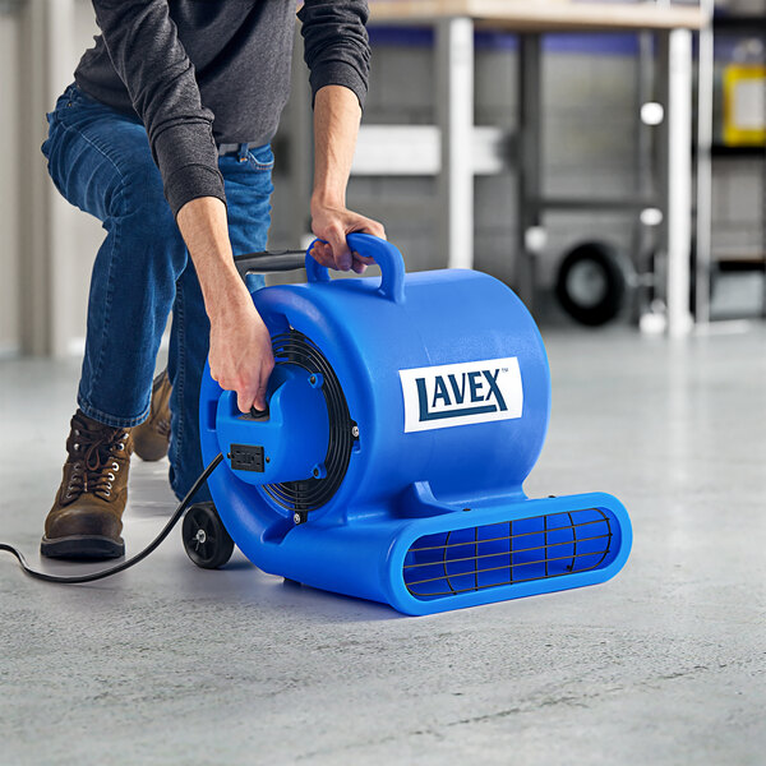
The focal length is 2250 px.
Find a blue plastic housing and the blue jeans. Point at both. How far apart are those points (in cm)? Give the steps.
Blue plastic housing: at (411, 446), depth ≈ 253.3 cm
Blue jeans: at (146, 266), depth ≈ 277.7 cm
Gap in the image plane ≈ 38.9 cm
Depth gap = 277.7 − 253.3 = 24.4 cm
Total distance = √(gap in the image plane² + depth gap²) = √(38.9² + 24.4²) = 45.9 cm
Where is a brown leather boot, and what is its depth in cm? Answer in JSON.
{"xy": [90, 494], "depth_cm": 281.7}
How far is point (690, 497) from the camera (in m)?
3.203
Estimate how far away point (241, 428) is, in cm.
258.9
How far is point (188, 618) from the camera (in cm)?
251.0
